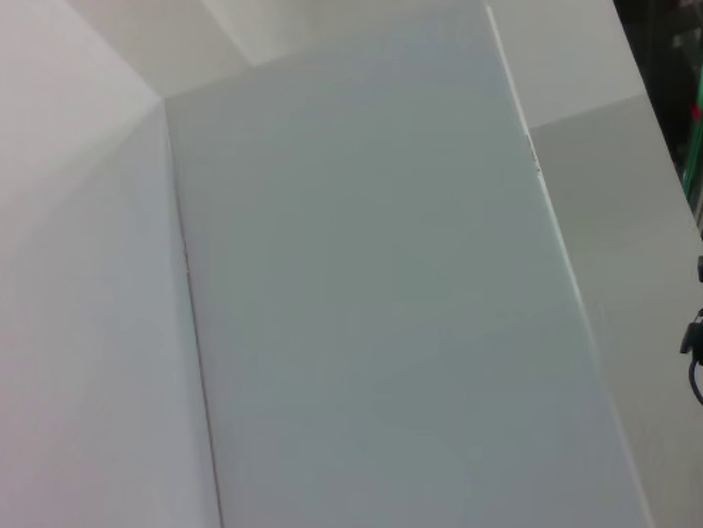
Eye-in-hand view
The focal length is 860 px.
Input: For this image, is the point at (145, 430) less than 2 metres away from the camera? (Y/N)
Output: Y
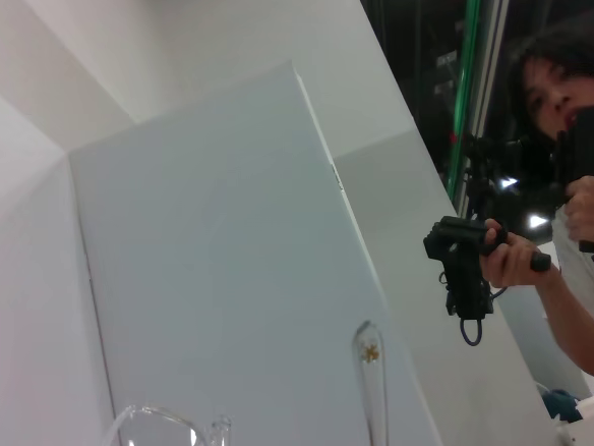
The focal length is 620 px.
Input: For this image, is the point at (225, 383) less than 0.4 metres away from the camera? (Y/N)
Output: N
